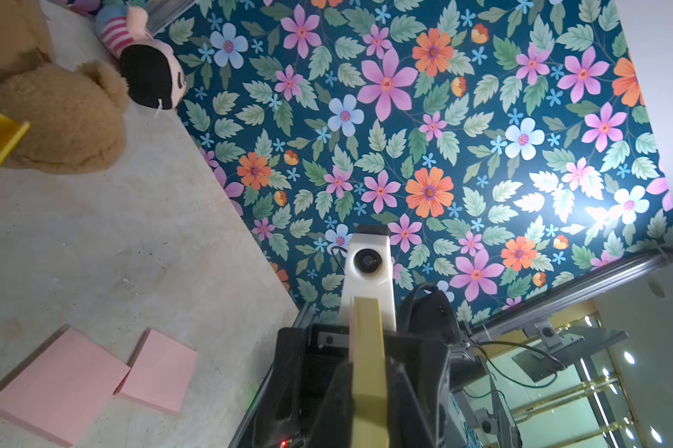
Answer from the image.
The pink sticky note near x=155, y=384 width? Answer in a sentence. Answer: The pink sticky note near x=155, y=384 has a width of 7.8cm.
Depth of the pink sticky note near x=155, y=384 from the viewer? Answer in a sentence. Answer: From the lens, the pink sticky note near x=155, y=384 is about 35.5cm away.
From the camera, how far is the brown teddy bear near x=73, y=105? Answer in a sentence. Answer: The brown teddy bear near x=73, y=105 lies at roughly 30.3cm from the camera.
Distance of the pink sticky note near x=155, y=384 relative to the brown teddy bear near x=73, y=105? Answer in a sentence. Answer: The actual distance between the brown teddy bear near x=73, y=105 and the pink sticky note near x=155, y=384 is close to 33.0cm.
